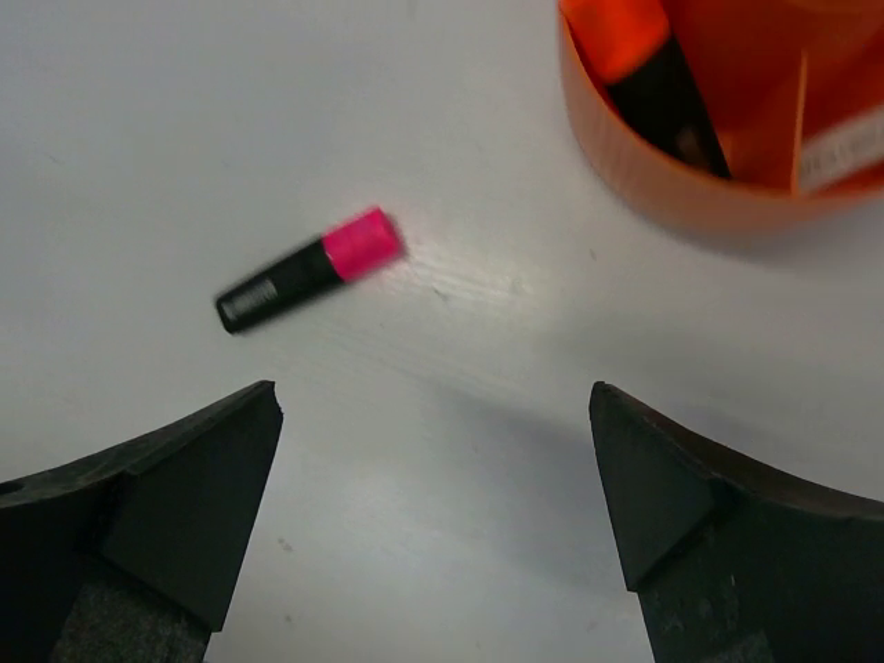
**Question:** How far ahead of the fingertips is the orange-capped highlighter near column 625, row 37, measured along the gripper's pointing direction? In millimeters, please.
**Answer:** About 99 millimeters along the axis.

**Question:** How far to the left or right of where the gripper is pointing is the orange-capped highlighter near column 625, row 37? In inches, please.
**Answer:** It comes to 2.3 inches to the right.

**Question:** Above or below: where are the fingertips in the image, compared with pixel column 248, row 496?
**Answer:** The fingertips appear above pixel column 248, row 496 in the image.

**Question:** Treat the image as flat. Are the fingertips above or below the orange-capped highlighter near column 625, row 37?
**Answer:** In the image, the fingertips are below the orange-capped highlighter near column 625, row 37.

